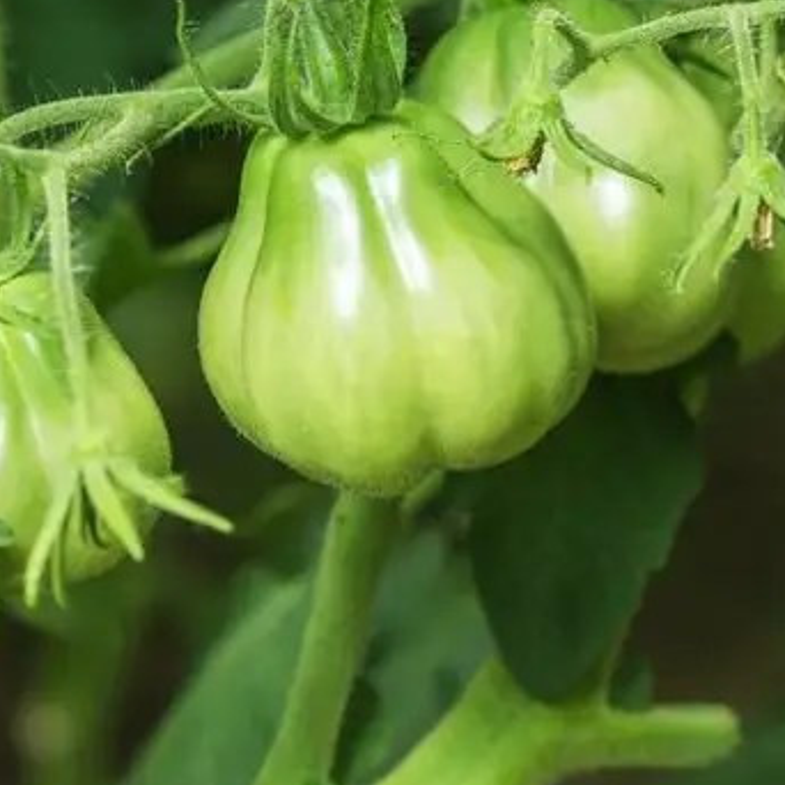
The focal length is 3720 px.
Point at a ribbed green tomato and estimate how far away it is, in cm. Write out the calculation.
Location: (393, 308)
Edge pixels: (228, 239), (581, 386)
Apparent span = sqrt((581 - 228)^2 + (386 - 239)^2) = 382 px
Physical span ≈ 5.7 cm
Distance = focal length * physical span / apparent span = 3720 * 5.7 / 382 = 55.5 cm
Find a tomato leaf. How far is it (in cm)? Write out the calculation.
Location: (581, 529)
Edge pixels: (513, 673), (655, 377)
Apparent span = sqrt((655 - 513)^2 + (673 - 377)^2) = 328 px
Physical span ≈ 6.0 cm
Distance = focal length * physical span / apparent span = 3720 * 6.0 / 328 = 68.0 cm
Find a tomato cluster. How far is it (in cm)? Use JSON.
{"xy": [391, 294], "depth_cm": 55.1}
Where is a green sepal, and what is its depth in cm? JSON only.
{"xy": [331, 44], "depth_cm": 55.1}
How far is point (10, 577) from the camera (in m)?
0.589
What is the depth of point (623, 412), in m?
0.678
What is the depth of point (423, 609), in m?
0.884
